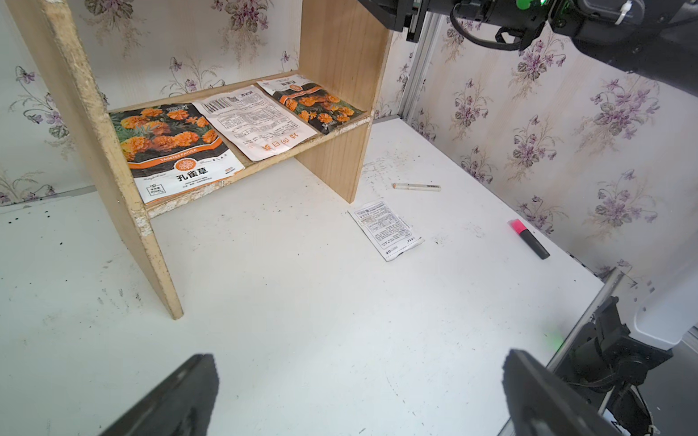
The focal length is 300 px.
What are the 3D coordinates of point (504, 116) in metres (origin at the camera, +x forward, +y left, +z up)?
(0.811, -0.440, 0.269)

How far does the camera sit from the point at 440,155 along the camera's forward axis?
88.9 cm

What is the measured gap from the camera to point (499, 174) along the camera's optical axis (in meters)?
0.876

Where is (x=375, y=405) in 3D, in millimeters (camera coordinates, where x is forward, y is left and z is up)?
(441, -39, -246)

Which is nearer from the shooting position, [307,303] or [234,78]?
[307,303]

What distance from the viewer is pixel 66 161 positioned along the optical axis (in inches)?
22.46

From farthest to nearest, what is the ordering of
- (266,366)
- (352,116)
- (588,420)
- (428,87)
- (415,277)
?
1. (428,87)
2. (415,277)
3. (352,116)
4. (266,366)
5. (588,420)

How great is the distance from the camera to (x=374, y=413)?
436 millimetres

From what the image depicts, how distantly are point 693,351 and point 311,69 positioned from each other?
36.51 inches

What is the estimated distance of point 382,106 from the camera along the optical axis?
993 mm

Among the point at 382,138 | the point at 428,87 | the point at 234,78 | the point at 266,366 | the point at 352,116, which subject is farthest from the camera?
the point at 428,87

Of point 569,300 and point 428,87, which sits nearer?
point 569,300

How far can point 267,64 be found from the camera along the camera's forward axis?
68.6 centimetres

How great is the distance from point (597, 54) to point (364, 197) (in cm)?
51.4

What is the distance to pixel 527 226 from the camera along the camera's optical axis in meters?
0.747

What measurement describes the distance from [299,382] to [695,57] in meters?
0.520

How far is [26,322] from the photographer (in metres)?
0.435

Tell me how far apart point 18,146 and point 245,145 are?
41.9 centimetres

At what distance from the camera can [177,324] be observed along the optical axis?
46.6 centimetres

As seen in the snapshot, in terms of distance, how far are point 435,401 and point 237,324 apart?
1.038ft

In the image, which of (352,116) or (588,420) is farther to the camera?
(352,116)

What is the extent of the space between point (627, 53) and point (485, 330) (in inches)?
17.64

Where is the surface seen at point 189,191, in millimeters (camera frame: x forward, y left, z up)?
(346, 179, 30)
